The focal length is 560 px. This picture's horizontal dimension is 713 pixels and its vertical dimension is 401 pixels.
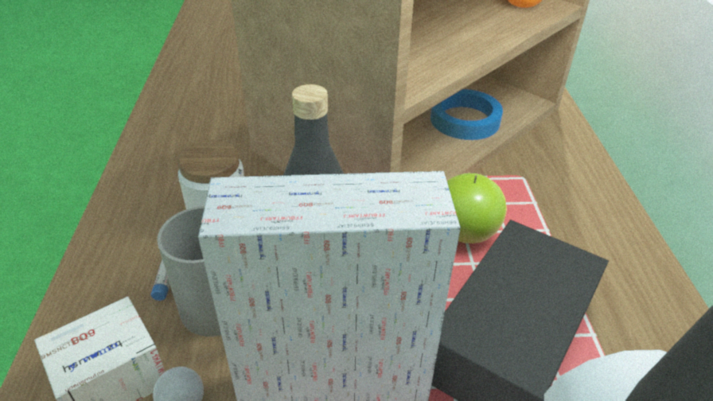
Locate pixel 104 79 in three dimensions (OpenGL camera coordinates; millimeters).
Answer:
(-1044, 503, -2339)

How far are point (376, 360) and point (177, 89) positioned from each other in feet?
2.186

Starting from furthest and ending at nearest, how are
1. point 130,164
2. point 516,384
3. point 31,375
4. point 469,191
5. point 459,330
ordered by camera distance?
point 130,164
point 469,191
point 31,375
point 459,330
point 516,384

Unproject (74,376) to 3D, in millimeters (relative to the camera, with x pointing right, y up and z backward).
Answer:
(-234, -146, -468)

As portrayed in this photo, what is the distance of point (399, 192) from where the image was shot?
0.378 m

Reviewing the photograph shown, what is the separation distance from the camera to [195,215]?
558mm

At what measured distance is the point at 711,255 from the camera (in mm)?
756

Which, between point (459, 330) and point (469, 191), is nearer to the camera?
point (459, 330)

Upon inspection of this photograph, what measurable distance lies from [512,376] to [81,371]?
358 millimetres

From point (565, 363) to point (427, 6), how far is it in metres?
0.497

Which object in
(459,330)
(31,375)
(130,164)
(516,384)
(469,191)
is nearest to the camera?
(516,384)

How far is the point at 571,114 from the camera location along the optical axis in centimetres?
90.0

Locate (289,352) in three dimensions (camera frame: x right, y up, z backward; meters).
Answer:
(-0.051, -0.115, -0.428)

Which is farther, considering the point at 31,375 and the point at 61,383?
the point at 31,375

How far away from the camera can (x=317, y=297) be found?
388mm

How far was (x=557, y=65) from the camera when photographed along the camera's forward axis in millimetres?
859

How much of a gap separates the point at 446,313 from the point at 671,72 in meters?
0.581

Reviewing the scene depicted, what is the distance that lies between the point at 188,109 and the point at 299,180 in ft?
1.881

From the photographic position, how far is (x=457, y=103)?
87.5 centimetres

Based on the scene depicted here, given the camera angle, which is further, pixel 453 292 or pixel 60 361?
pixel 453 292

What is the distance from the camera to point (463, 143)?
805mm

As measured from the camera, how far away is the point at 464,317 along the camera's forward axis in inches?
20.04

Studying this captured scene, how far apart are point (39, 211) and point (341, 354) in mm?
1605
